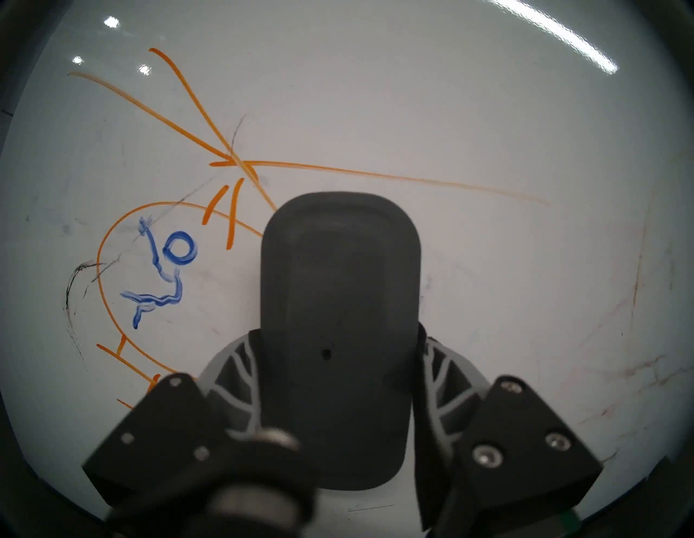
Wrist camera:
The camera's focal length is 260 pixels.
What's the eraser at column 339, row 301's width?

Around 61 millimeters, I'd say.

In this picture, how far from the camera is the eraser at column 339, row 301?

The depth is 93 millimeters.

